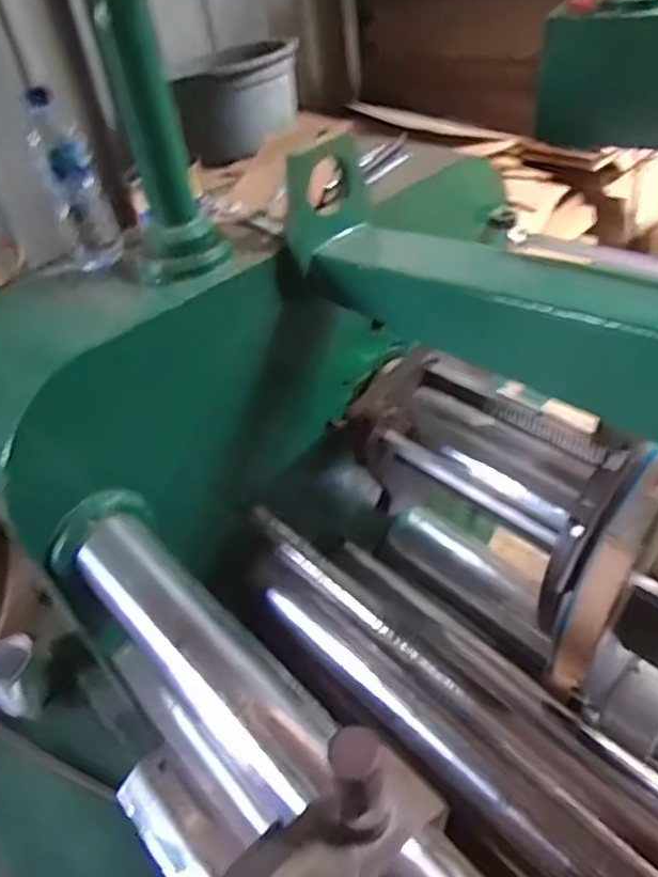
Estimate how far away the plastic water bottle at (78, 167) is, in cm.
84.2
